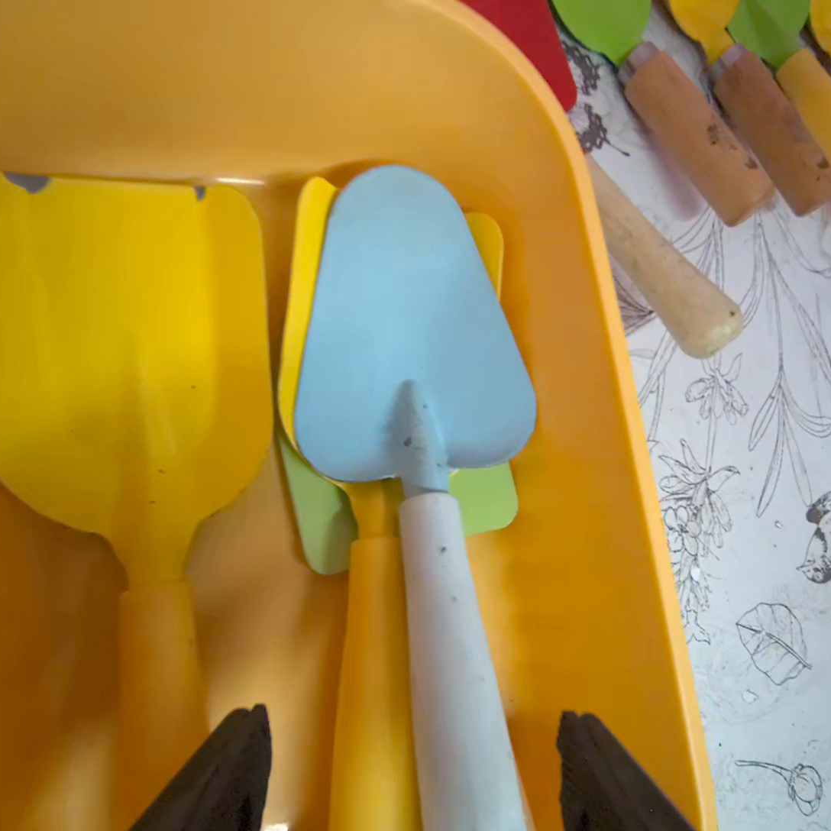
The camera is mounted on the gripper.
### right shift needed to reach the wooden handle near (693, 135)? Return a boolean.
True

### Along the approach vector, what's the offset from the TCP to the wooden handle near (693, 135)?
~18.9 cm.

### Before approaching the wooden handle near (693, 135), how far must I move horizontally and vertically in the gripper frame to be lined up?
Right by 11.7 cm, then up by 10.1 cm.

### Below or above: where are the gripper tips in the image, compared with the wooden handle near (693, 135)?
Below.

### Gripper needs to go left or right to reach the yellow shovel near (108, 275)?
Left.

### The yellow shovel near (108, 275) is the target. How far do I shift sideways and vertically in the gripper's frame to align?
Left by 7.8 cm, then up by 6.6 cm.

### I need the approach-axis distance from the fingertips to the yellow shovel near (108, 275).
~7.2 cm.

